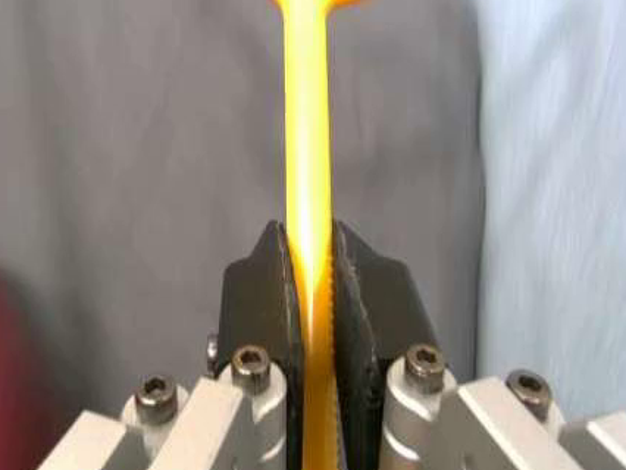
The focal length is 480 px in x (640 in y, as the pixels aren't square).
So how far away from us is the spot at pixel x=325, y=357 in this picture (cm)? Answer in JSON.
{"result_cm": 12.3}
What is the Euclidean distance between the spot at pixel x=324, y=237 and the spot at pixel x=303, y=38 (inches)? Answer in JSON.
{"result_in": 1.7}
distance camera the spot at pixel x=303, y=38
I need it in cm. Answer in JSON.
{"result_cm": 13.8}
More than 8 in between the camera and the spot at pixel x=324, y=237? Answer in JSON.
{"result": false}
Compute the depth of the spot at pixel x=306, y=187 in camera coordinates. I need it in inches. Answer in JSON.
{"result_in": 5.1}
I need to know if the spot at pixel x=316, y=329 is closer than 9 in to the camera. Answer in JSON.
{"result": true}
